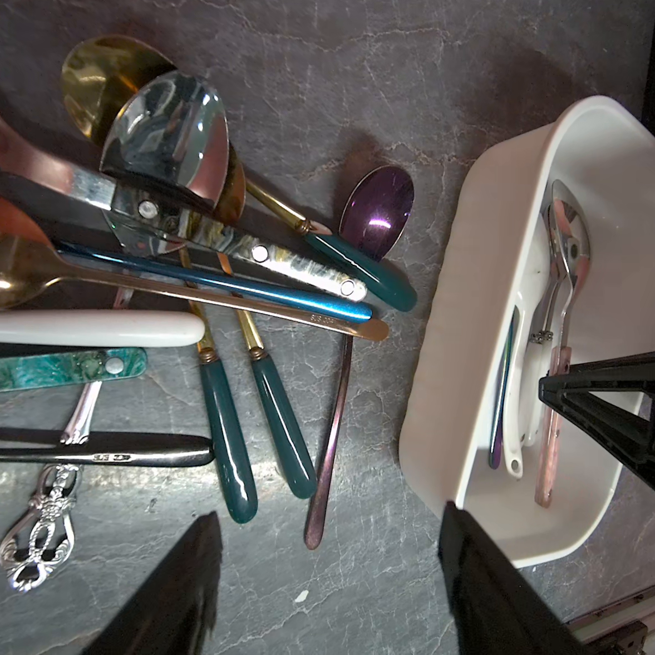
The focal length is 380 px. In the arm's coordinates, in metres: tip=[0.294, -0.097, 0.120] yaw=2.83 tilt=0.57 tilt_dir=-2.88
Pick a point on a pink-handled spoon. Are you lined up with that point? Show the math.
Pink-handled spoon: at (546, 461)
Spot straight below the gripper: (236, 397)
Gap right in the picture: about 0.228 m
Gap up in the picture: about -0.082 m
Picture right, in the arm's axes = (cos(yaw), sin(yaw)) = (cos(2.83), sin(2.83)) = (-0.952, 0.307)
Picture up, in the arm's axes = (-sin(yaw), cos(yaw)) = (-0.307, -0.952)
Move = gap right * picture right + gap up * picture up = 0.228 * (-0.952, 0.307) + (-0.082) * (-0.307, -0.952) = (-0.192, 0.148) m
Target = tip + move = (0.294, -0.097) + (-0.192, 0.148) = (0.102, 0.051) m
Distance to move = sqrt((-0.192)^2 + 0.148^2) = 0.242 m
Lined up (within 0.02 m)? 0.242 >= 0.02, so no
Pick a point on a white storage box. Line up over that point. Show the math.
White storage box: at (456, 312)
Spot straight below the gripper: (236, 397)
Gap right in the picture: about 0.122 m
Gap up in the picture: about 0.033 m
Picture right, in the arm's axes = (cos(yaw), sin(yaw)) = (cos(2.83), sin(2.83)) = (-0.952, 0.307)
Picture up, in the arm's axes = (-sin(yaw), cos(yaw)) = (-0.307, -0.952)
Move = gap right * picture right + gap up * picture up = 0.122 * (-0.952, 0.307) + 0.033 * (-0.307, -0.952) = (-0.126, 0.006) m
Target = tip + move = (0.294, -0.097) + (-0.126, 0.006) = (0.168, -0.091) m
Distance to move = sqrt((-0.126)^2 + 0.006^2) = 0.126 m
Already lined up (within 0.02 m)? 0.126 >= 0.02, so no
